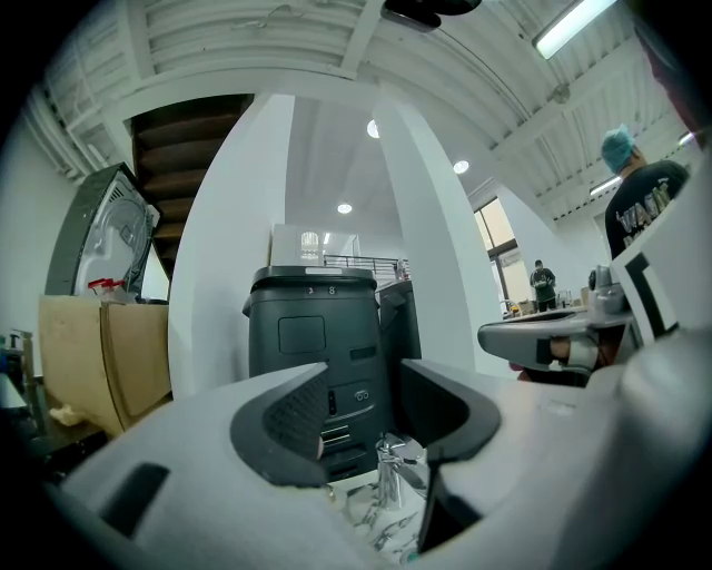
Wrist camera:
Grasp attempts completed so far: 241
How much farther than the point at 306,135 is the point at 491,214 from the camera (m)? Just the number.
1.45
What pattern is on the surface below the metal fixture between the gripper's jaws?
Grey marble-like veining on white
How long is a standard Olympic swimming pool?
A standard Olympic swimming pool is 50 metres long.
Could you check if the point at 264,346 is closer to the camera than 1 metre?
Yes.
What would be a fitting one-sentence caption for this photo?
A gripper reaches towards a chrome tap in a bright workshop with people working in the background.
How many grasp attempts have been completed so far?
241 grasp attempts
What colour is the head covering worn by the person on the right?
Light blue-green
